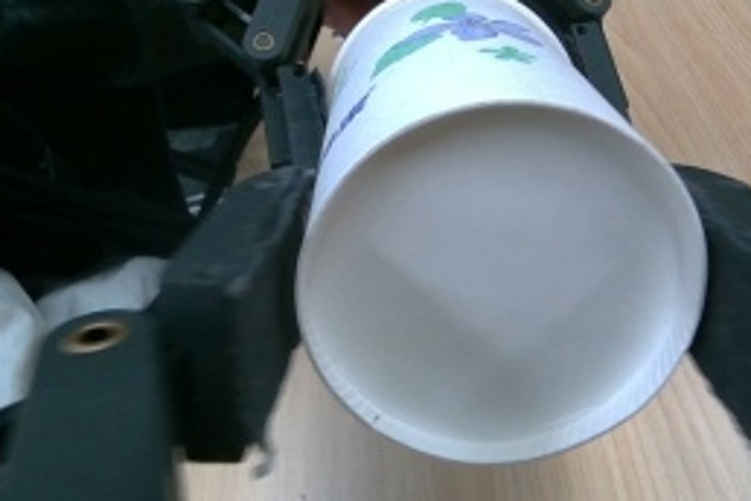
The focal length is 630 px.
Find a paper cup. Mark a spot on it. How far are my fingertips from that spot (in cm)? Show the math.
Where the fingertips would meet: at (481, 225), depth ≈ 11.2 cm
Paper cup: at (499, 272), depth ≈ 7.9 cm
Forward = object depth − fingertip depth = 7.9 − 11.2 = -3.3 cm
Right of the fingertips ≈ -0.1 cm
Down from the fingertips ≈ 0.3 cm
Straight-line distance = √(forward² + right² + down²) = √((-3.3)² + (-0.1)² + 0.3²) = 3.3 cm
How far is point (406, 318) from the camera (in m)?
0.080
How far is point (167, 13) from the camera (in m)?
0.292
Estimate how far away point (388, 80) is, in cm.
8.8
